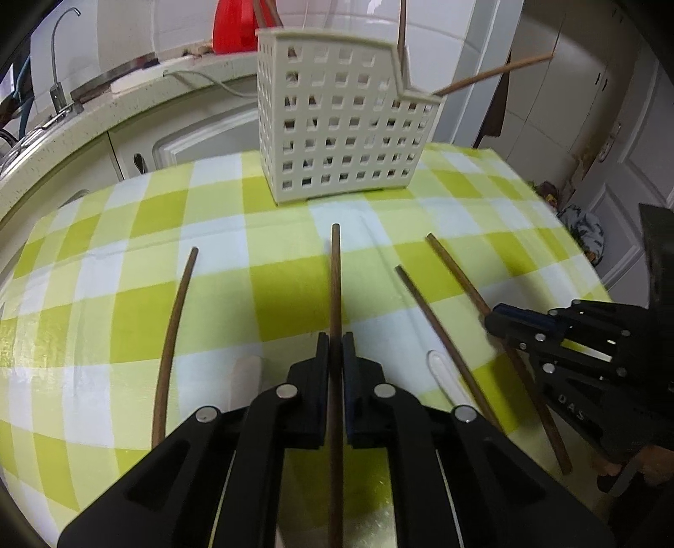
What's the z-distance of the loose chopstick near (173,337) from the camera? 13.8 centimeters
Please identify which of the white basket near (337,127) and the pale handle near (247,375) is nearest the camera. the pale handle
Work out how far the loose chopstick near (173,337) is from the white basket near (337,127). 18.5 centimeters
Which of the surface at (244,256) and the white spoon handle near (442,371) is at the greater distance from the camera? the surface at (244,256)
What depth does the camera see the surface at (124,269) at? 15.9 centimeters
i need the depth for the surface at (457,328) 16.9 centimeters
